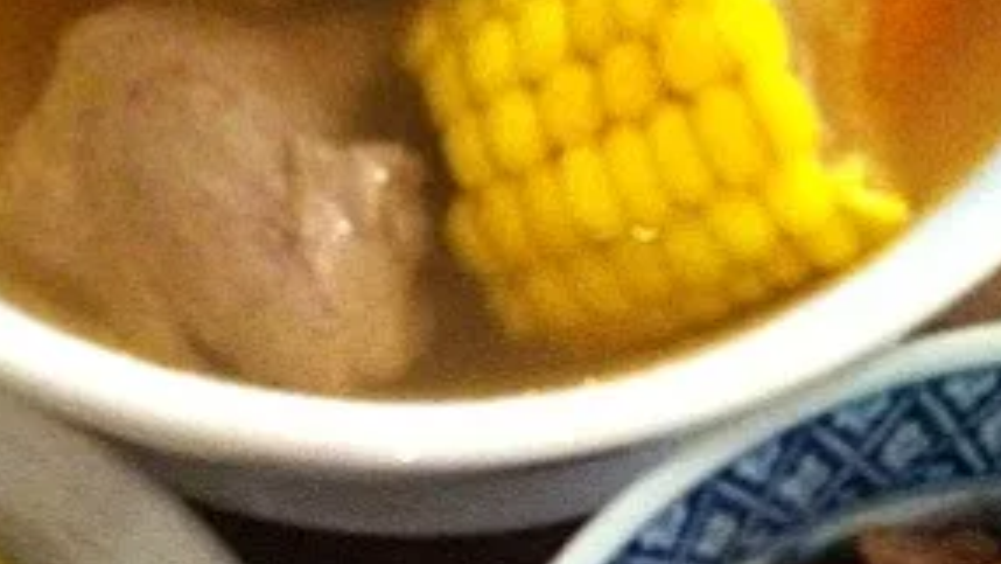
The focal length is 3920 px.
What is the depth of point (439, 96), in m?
0.426
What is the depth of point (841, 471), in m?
0.415
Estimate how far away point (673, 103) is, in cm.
40.4
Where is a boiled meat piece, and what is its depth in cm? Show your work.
Position in the image: (225, 197)
Opposite edges: (50, 85), (428, 327)
Size in the image = √((428 - 50)² + (327 - 85)²) = 449 px
Physical size ≈ 4.8 cm
Depth = focal length · physical size / size in the image = 3920 · 4.8 / 449 = 41.9 cm
